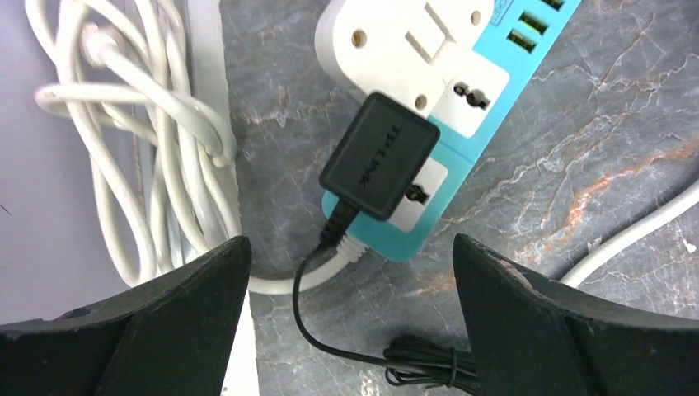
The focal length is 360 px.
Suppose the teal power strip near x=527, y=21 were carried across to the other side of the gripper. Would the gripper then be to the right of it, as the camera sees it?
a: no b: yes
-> b: yes
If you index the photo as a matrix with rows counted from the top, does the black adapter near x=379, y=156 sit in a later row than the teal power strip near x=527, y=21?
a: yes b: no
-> a: yes
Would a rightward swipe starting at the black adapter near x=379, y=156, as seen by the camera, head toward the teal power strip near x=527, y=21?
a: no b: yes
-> b: yes
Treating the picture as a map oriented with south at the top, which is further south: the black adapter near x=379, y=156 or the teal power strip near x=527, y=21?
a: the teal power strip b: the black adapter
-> a: the teal power strip
